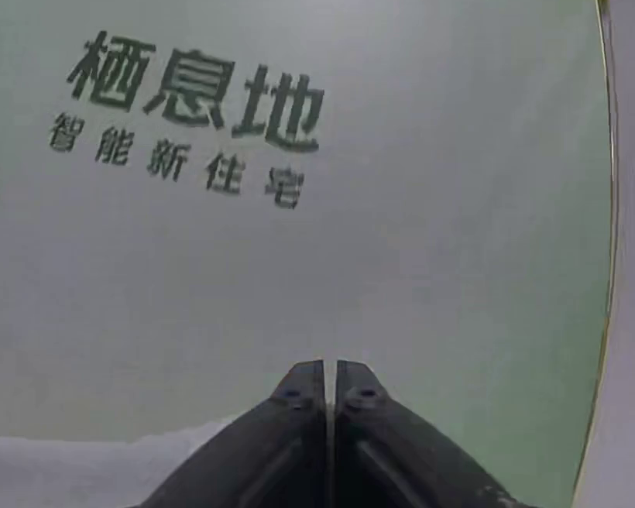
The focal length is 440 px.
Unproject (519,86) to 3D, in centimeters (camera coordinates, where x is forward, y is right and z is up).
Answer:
(51.4, 27.0, 21.6)

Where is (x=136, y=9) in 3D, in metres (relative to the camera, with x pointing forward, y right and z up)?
(0.451, -0.227, 0.289)

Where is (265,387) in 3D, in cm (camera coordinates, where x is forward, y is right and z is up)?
(44.1, -5.4, -13.8)

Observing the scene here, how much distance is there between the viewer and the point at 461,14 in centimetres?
51.2

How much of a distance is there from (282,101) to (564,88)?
0.40 metres

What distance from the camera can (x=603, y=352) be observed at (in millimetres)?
501

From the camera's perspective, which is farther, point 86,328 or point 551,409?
point 551,409

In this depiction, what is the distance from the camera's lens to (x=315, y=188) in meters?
0.47

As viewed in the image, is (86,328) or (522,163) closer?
(86,328)

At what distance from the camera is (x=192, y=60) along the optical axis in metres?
0.46

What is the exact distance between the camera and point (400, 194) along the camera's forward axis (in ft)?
1.57

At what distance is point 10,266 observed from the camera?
1.348 ft

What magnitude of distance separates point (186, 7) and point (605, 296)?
2.147 feet

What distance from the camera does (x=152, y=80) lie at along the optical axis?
45.0 cm

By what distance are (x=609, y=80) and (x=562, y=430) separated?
516 mm

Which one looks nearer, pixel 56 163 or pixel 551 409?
pixel 56 163

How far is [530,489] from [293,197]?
1.518 feet

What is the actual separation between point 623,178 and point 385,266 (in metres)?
1.14

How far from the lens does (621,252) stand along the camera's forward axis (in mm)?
1132

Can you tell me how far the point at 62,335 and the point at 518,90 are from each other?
623mm

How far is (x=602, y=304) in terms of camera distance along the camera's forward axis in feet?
1.65
